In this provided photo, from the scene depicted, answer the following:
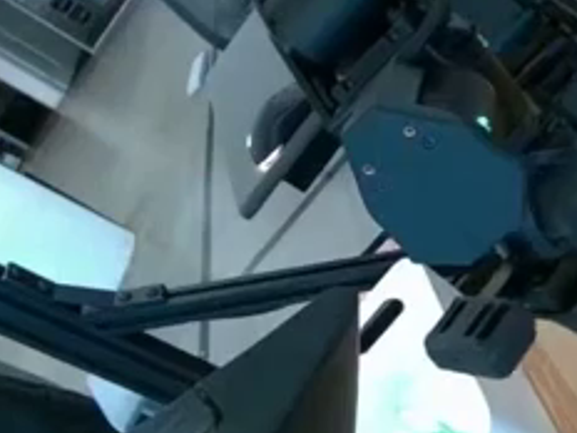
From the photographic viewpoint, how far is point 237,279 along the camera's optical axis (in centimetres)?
61.8

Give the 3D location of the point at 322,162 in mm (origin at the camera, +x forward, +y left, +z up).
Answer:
(963, -44, 64)

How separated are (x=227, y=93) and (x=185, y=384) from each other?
0.690m

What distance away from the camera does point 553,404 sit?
49.9 centimetres

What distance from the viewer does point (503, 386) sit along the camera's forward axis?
0.483 m

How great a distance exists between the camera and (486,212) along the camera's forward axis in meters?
0.306

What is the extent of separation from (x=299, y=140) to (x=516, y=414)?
0.535 meters

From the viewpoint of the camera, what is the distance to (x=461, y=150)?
0.970ft

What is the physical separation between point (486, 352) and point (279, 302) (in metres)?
0.268

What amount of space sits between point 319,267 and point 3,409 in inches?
41.14

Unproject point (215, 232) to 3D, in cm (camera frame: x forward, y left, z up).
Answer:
(360.4, 30.0, -6.7)

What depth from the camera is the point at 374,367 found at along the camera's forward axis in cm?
60.3

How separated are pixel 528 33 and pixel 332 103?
201 mm

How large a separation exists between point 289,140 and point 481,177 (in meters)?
0.662

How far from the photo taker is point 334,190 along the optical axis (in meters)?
2.870

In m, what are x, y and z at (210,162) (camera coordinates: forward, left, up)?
(4.141, 0.371, 0.271)

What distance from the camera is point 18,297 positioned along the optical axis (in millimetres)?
593

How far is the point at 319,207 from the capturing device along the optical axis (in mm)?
2899
